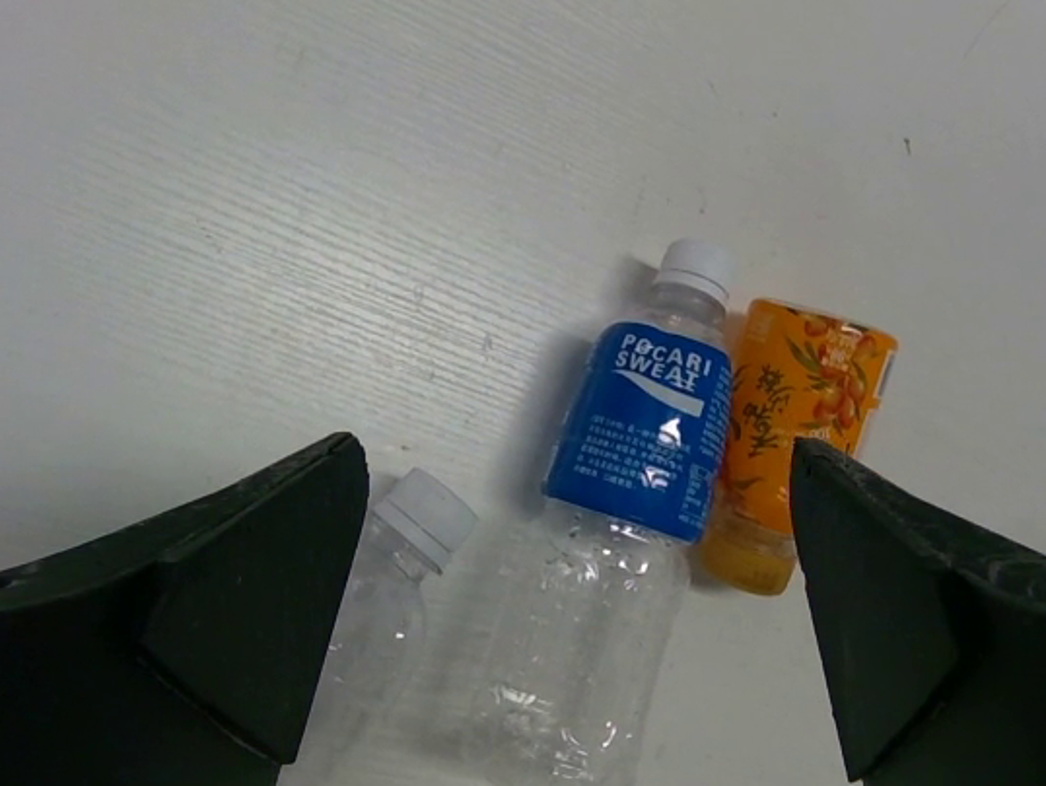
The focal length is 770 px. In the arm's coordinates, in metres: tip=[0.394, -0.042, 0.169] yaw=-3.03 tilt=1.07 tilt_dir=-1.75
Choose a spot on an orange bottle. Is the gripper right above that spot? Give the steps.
Orange bottle: at (813, 370)
Spot straight below the gripper: (399, 454)
Gap right in the image ≈ 0.139 m
Gap up in the image ≈ 0.032 m
Image right, in the arm's axes = (cos(yaw), sin(yaw)) = (cos(-3.03), sin(-3.03)) = (-0.994, -0.111)
Image up, in the arm's axes = (-sin(yaw), cos(yaw)) = (0.111, -0.994)
Move = gap right × image right + gap up × image up = 0.139 × (-0.994, -0.111) + 0.032 × (0.111, -0.994) = (-0.135, -0.047) m
New position = tip + move = (0.394, -0.042) + (-0.135, -0.047) = (0.259, -0.089) m
Length of the move = √((-0.135)² + (-0.047)²) = 0.143 m
Lined up (within 0.02 m)? 0.143 ≥ 0.02, so no
